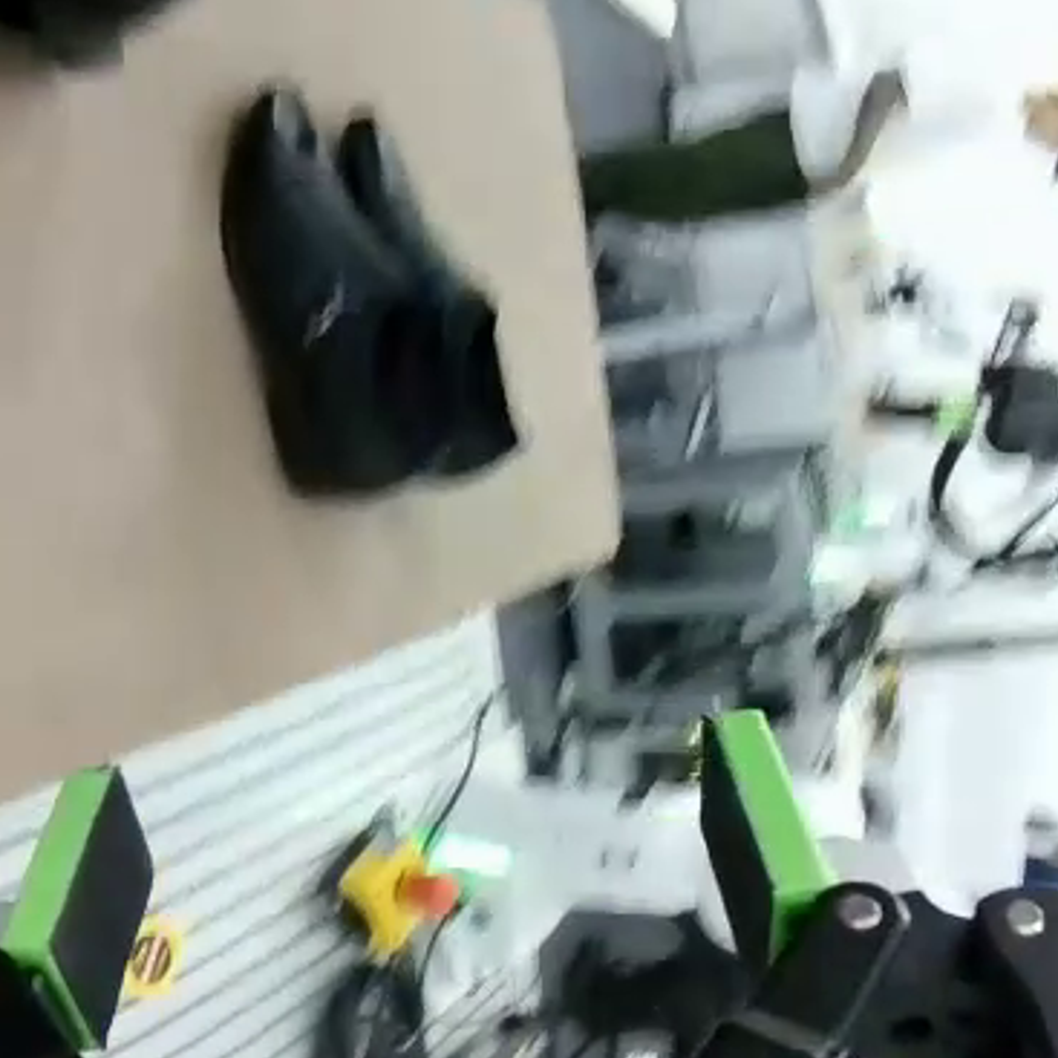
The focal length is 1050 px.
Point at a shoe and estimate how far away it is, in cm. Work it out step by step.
Location: (373, 165)
Edge pixels: (381, 130), (489, 465)
Apparent size = sqrt((489 - 381)^2 + (465 - 130)^2) = 352 px
Real size ≈ 25.5 cm
Distance = focal length * real size / apparent size = 1050 * 25.5 / 352 = 76.1 cm
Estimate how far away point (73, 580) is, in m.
0.529
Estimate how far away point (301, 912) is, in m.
0.845
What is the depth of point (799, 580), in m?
2.525
